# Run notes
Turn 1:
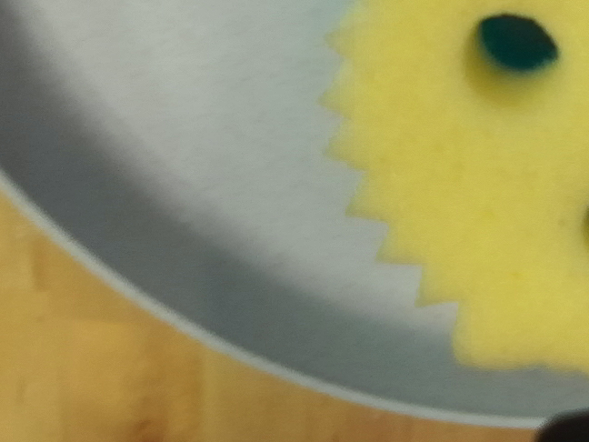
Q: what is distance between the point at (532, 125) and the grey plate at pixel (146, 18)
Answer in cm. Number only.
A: 8.6
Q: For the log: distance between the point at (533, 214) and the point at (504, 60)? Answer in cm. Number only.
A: 2.6
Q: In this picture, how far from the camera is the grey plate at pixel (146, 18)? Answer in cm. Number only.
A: 19.7
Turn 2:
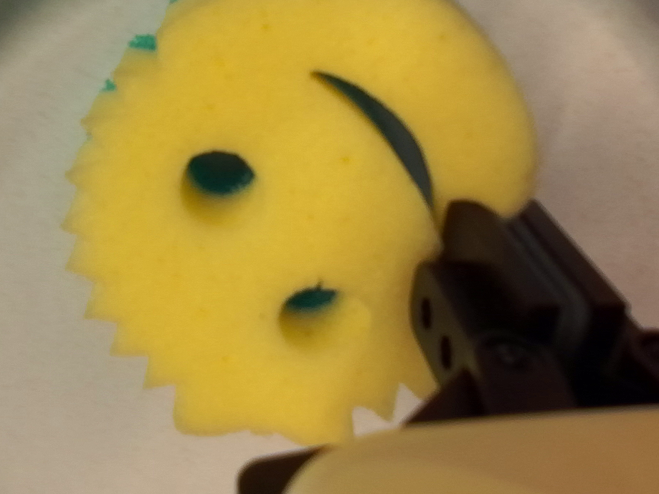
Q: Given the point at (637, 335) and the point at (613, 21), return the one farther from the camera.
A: point at (613, 21)
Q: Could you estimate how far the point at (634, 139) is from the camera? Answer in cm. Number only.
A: 21.0
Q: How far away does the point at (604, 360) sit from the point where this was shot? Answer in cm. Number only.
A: 12.5
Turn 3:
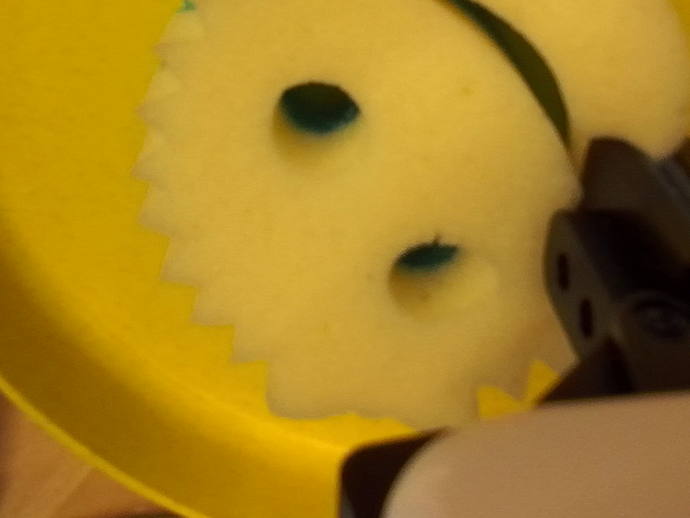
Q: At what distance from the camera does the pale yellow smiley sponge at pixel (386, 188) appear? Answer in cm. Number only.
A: 15.6
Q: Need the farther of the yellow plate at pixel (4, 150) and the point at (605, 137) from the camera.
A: yellow plate at pixel (4, 150)
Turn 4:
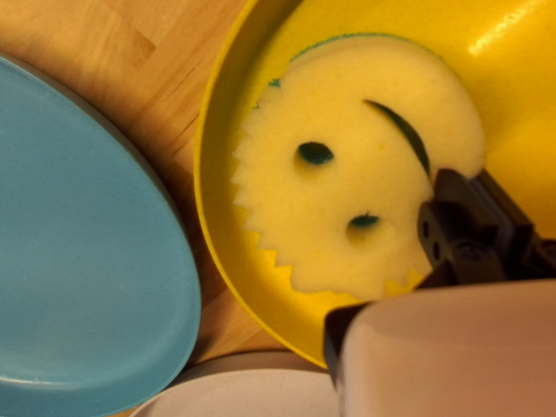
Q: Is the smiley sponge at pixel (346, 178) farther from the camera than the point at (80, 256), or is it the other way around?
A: point at (80, 256)
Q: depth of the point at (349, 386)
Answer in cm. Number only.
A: 6.8
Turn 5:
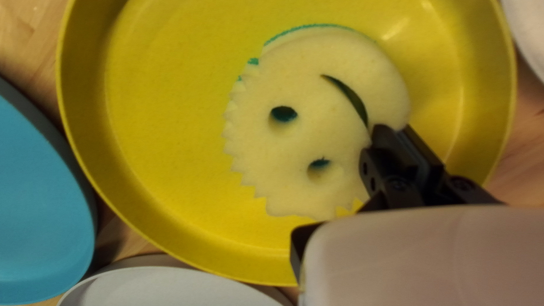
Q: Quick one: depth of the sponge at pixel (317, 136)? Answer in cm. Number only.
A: 15.3
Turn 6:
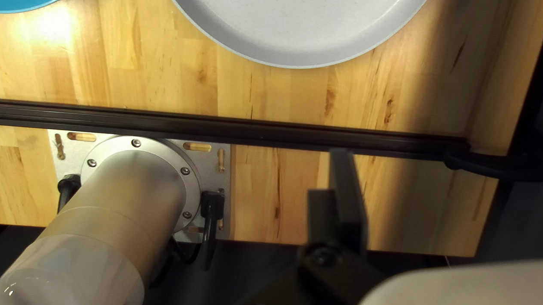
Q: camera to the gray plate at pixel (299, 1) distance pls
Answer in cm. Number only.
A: 40.8
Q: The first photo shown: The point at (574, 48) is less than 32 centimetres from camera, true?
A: yes
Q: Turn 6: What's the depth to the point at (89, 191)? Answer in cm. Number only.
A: 39.7
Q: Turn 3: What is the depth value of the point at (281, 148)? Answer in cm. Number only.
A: 15.4
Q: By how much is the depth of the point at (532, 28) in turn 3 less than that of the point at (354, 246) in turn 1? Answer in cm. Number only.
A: 7.2
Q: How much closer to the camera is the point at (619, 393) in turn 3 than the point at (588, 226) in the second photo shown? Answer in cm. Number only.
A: 11.1
